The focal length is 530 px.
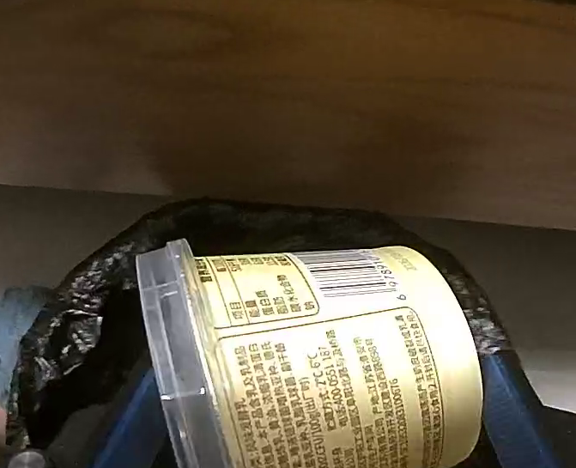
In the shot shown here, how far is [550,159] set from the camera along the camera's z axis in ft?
0.650

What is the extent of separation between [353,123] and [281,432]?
138 mm

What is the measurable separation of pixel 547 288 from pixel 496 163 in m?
0.351

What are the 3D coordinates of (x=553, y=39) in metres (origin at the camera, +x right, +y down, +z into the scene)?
(0.077, -0.057, 0.133)

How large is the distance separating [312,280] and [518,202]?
0.557 feet

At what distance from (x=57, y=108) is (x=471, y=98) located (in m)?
0.173

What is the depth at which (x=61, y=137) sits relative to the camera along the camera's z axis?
0.801ft

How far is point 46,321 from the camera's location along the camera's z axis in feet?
0.905

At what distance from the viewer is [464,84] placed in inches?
6.42

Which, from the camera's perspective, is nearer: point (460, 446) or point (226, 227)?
point (460, 446)

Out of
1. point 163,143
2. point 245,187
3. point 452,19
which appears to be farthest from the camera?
point 245,187

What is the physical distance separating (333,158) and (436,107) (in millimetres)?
61

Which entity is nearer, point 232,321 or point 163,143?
point 232,321

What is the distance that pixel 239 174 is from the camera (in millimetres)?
259

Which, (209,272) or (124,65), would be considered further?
(124,65)

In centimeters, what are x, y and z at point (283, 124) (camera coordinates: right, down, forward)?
(-0.2, -4.3, 20.8)

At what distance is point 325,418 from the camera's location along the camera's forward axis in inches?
3.55

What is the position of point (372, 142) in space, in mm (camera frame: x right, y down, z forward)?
(34, -37, 211)

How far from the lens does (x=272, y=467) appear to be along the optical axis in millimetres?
85

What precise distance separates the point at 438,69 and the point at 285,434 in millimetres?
123

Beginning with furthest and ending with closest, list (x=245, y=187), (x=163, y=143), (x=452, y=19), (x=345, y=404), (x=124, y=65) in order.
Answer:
(x=245, y=187), (x=163, y=143), (x=124, y=65), (x=452, y=19), (x=345, y=404)

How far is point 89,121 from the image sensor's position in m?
0.224

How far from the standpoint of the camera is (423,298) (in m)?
0.113
